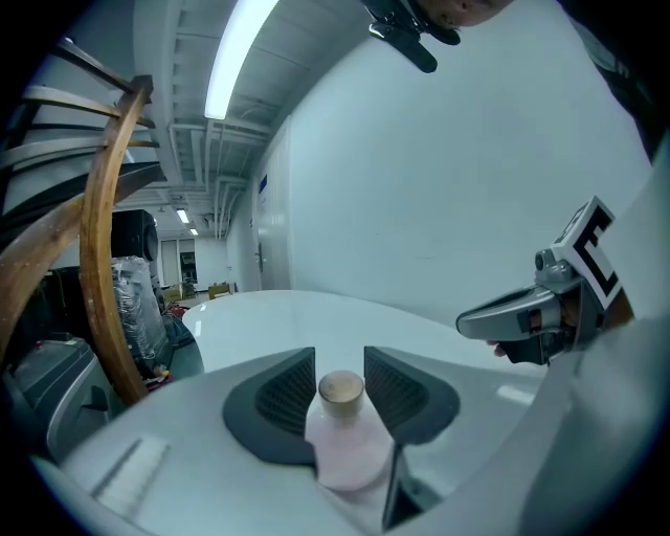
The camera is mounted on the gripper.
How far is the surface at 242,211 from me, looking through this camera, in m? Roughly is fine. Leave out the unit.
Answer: 2.30
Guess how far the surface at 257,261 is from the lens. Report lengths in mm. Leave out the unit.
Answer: 1708
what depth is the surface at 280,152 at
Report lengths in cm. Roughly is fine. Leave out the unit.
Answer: 107
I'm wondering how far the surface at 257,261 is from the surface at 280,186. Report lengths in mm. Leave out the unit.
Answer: 947
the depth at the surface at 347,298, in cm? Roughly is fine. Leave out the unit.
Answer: 64
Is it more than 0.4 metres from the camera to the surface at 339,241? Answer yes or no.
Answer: Yes
